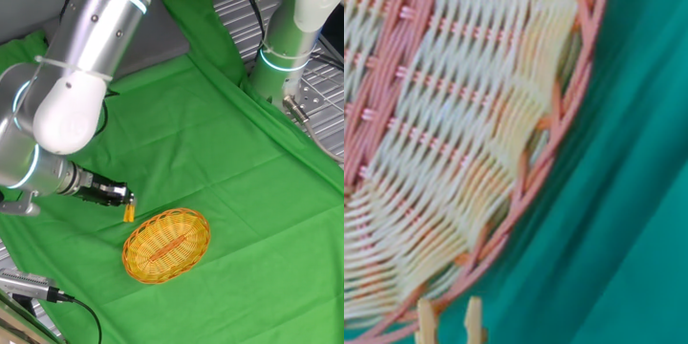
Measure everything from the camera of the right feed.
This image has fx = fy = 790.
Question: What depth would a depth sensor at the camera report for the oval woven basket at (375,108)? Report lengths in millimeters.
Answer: 300 mm

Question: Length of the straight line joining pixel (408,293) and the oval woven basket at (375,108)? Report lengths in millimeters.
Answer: 72 mm

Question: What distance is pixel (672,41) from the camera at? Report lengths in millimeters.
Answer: 281 mm

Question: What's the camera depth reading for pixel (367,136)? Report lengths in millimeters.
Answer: 301 mm

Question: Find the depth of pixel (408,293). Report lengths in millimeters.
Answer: 280 mm

